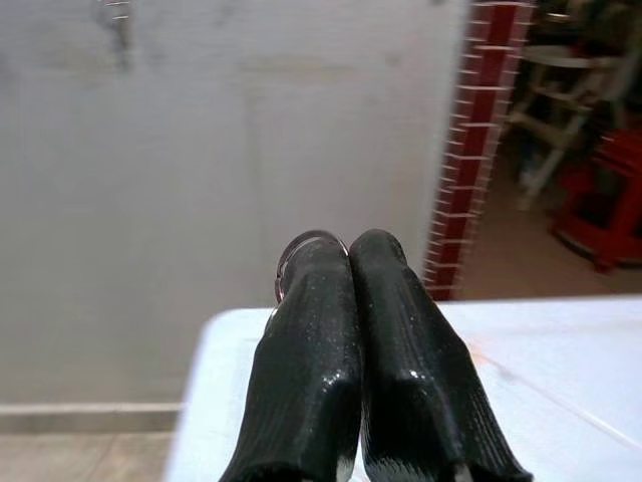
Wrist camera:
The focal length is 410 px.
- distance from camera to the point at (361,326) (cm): 6.8
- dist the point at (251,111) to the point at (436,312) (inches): 24.1
